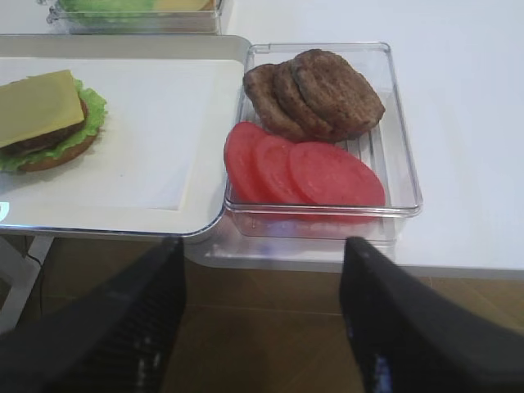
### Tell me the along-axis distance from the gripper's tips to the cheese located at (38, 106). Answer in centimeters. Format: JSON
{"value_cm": 26.5}

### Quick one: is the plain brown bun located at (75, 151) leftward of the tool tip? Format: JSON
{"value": true}

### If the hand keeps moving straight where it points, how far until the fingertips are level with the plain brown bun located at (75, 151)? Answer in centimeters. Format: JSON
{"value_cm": 25.1}

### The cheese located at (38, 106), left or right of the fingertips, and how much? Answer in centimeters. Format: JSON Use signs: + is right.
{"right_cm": -20.4}

